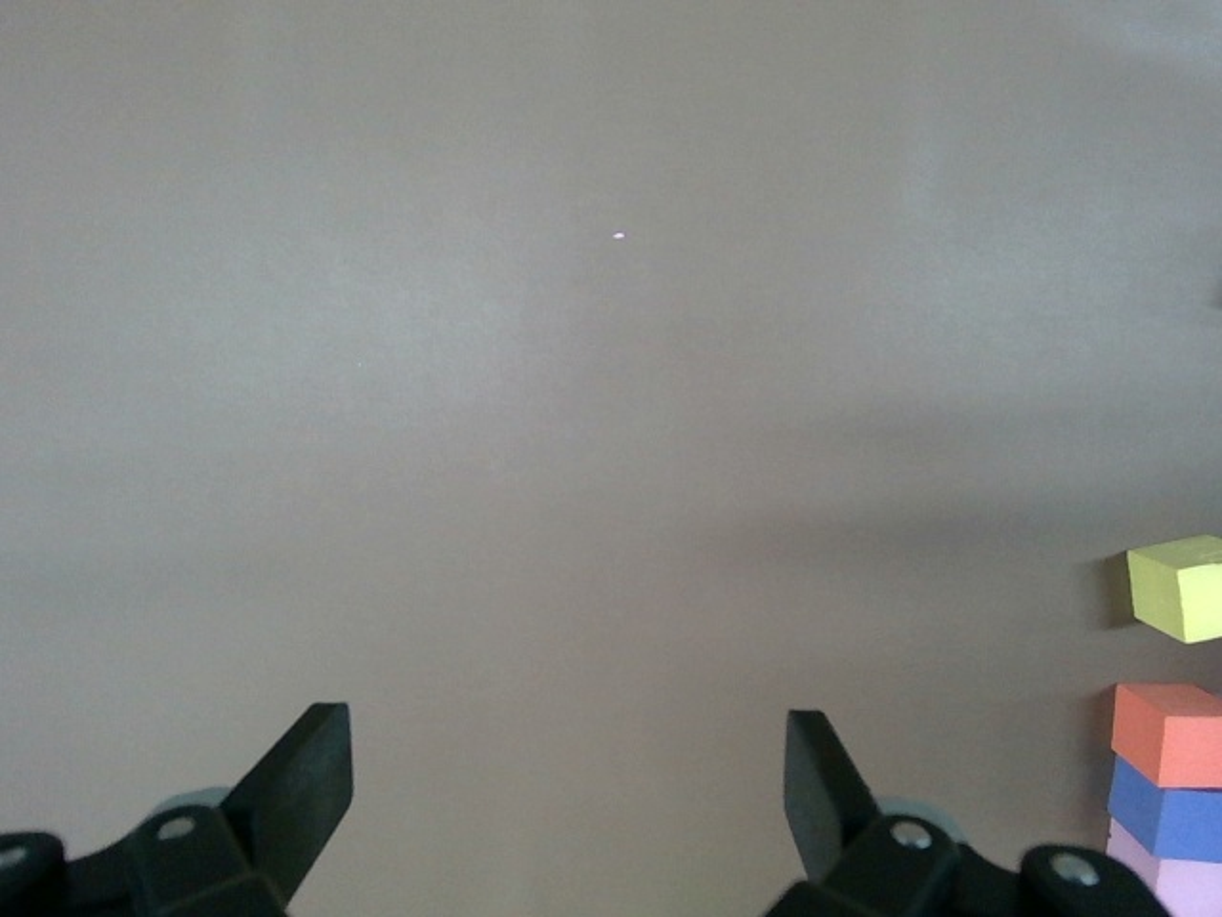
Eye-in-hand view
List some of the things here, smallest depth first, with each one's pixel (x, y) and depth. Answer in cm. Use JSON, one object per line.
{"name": "yellow block", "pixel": [1177, 585], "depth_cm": 55.5}
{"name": "orange block", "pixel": [1171, 734], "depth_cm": 57.0}
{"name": "blue block", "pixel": [1173, 824], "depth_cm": 57.9}

